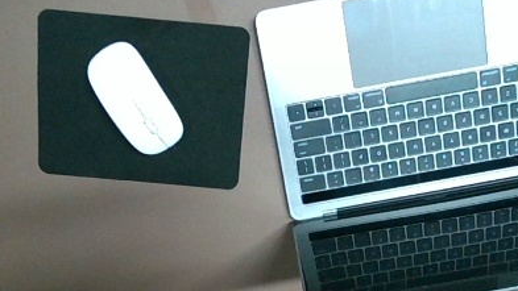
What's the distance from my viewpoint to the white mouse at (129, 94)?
48.9 centimetres
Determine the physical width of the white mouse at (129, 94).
5.6 centimetres
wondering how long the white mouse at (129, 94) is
11.2 centimetres
